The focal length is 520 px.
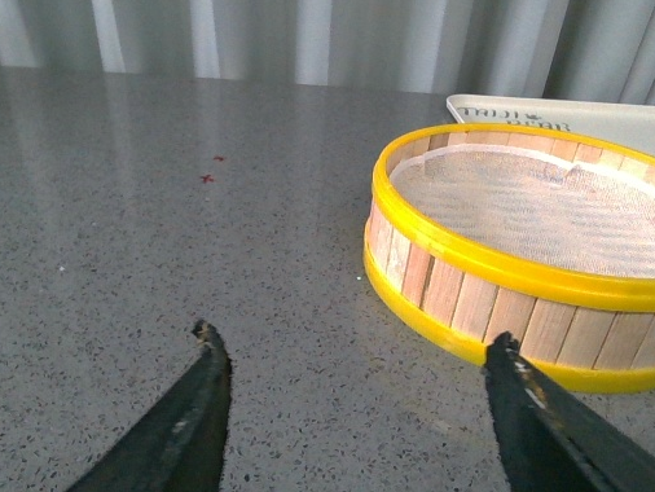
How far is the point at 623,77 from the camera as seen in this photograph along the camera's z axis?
2.407 ft

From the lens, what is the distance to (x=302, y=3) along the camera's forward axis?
0.69 metres

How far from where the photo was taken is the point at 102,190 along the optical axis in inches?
16.79

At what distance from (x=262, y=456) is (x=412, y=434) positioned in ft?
0.23

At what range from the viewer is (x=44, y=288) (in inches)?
12.21

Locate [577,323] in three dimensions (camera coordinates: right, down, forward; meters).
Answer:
(0.120, 0.037, 0.251)

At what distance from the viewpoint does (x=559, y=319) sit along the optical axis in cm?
25.2

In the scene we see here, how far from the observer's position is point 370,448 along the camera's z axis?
0.752 feet

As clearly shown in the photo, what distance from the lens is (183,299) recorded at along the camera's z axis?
310 mm

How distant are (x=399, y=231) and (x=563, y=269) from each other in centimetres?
8.7

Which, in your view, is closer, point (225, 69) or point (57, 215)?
point (57, 215)

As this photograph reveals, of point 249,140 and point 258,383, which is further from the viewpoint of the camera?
point 249,140

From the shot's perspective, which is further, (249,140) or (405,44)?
(405,44)

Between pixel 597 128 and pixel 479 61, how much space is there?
0.622ft

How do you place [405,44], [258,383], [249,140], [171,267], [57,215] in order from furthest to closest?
[405,44] → [249,140] → [57,215] → [171,267] → [258,383]

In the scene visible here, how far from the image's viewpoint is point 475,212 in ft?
1.22

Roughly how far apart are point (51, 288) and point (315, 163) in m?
0.27

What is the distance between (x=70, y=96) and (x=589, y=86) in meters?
0.72

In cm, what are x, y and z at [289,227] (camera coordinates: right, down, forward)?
(-2.9, -1.4, 39.4)

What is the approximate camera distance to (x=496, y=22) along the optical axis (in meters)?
0.72

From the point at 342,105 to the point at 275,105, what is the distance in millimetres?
90

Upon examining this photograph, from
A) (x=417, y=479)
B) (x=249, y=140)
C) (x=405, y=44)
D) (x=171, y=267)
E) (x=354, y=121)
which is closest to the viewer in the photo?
(x=417, y=479)

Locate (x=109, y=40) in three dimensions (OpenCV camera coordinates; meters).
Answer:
(-0.308, -0.290, 0.716)
